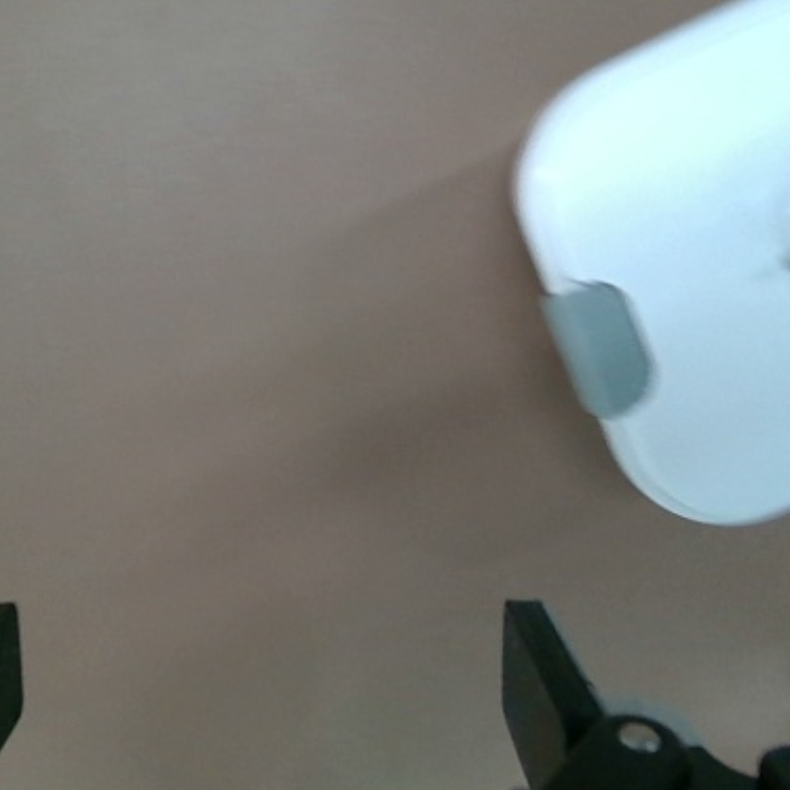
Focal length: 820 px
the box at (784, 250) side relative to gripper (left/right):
Right
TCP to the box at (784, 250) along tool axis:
0.206 m
